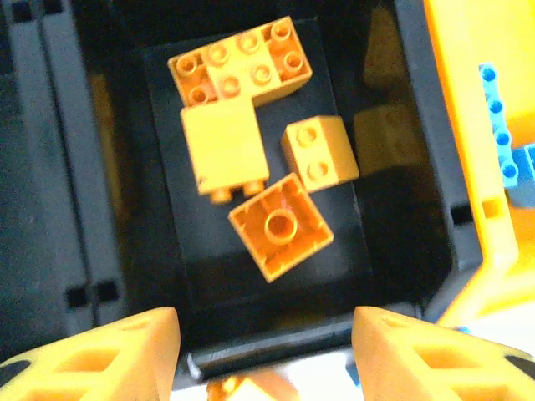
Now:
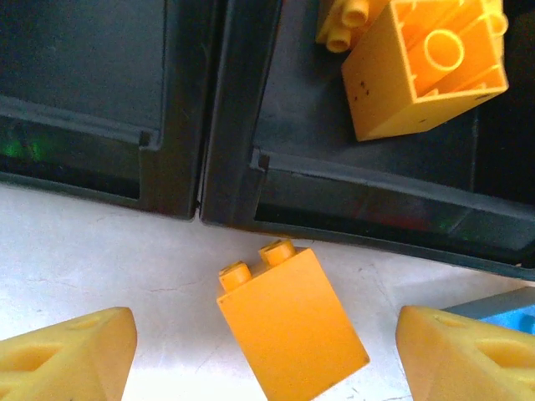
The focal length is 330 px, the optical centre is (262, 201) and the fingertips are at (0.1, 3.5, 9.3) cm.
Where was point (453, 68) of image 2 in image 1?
[290, 240]
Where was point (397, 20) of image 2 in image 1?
[238, 226]
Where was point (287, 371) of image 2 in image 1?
out of view
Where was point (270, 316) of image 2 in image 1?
out of view
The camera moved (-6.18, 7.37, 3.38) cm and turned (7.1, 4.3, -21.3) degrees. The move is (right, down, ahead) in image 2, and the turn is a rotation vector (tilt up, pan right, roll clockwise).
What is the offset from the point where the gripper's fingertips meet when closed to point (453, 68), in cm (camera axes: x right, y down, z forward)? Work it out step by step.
Match in image 1: (290, 240)
Lens distortion: small
Corrected for the turn = (290, 240) rotated by (-7.1, -4.3, 21.3) degrees = (242, 284)
Parallax in y = 284 - 68 = 216 px
Pixels from centre = 284 - 201 = 83 px
Depth = (focal length * move down - pixels from centre * move ahead) / parallax = (330 * 7.37 - 83 * 3.38) / 216 = (2432.1 - 280.54) / 216 = 2151.56 / 216 = 10.0 cm
Right of the camera = (x - centre x) * depth / focal length = (453 - 262) * 10.0 / 330 = 5.8 cm
Down from the camera = (y - centre y) * depth / focal length = (68 - 201) * 10.0 / 330 = -4.0 cm
Offset = (right, down, depth) - fingertips = (5.8, -4.0, 10.0) - (0.1, 3.5, 9.3) = (5.7, -7.5, 0.7) cm
Would the fingertips close on that exact spot? no
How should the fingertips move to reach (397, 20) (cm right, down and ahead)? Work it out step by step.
Match in image 1: (238, 226)
Lens distortion: small
Corrected for the turn = (238, 226) rotated by (-7.1, -4.3, 21.3) degrees = (198, 252)
Parallax in y = 252 - 20 = 232 px
Pixels from centre = 252 - 201 = 51 px
Depth = (focal length * move down - pixels from centre * move ahead) / parallax = (330 * 7.37 - 51 * 3.38) / 232 = (2432.1 - 172.38) / 232 = 2259.72 / 232 = 9.7 cm
Right of the camera = (x - centre x) * depth / focal length = (397 - 262) * 9.7 / 330 = 4.0 cm
Down from the camera = (y - centre y) * depth / focal length = (20 - 201) * 9.7 / 330 = -5.3 cm
Offset = (right, down, depth) - fingertips = (4.0, -5.3, 9.7) - (0.1, 3.5, 9.3) = (3.9, -8.8, 0.4) cm
Would the fingertips close on that exact spot? no
